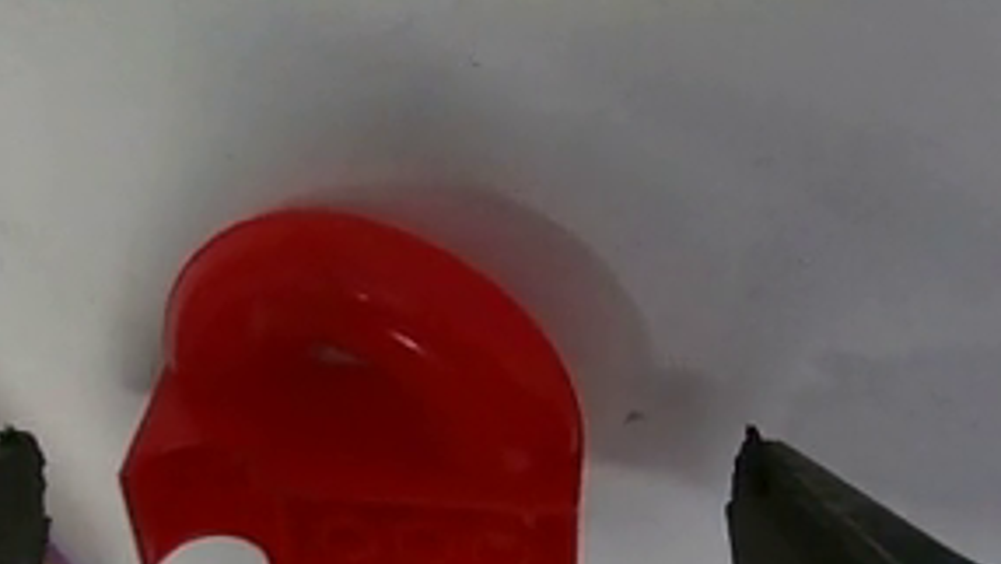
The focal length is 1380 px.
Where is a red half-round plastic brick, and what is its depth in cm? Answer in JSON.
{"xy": [369, 394], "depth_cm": 14.7}
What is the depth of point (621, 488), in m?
0.162
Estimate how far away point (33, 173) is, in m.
0.145
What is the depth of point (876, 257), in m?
0.136
